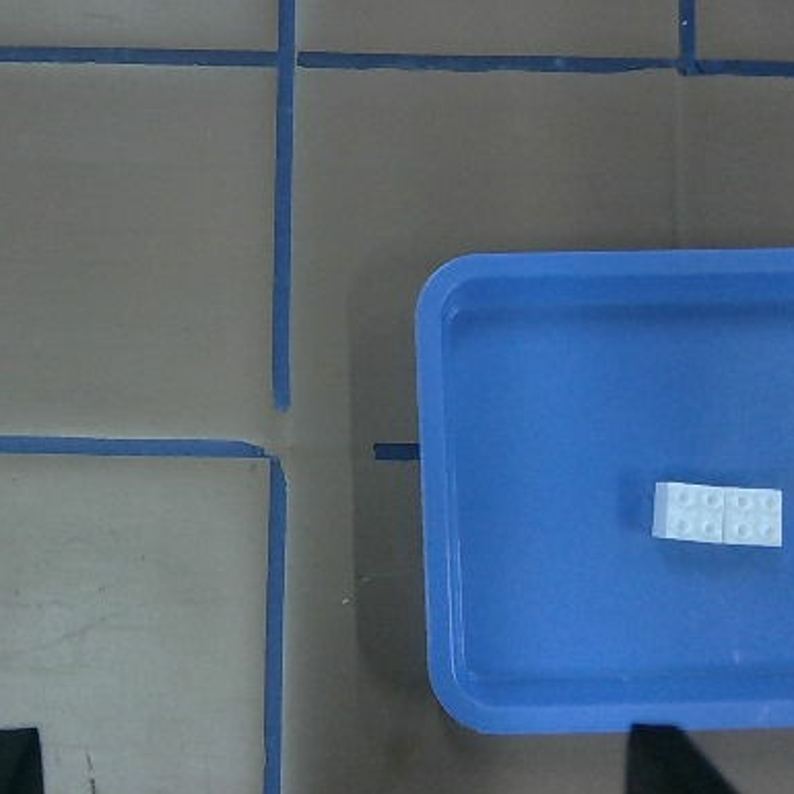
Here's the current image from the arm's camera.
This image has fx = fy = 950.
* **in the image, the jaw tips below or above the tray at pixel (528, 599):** below
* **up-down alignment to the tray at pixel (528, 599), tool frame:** down 0.103m
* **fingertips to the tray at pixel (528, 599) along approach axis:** 0.383m
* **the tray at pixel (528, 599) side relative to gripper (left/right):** right
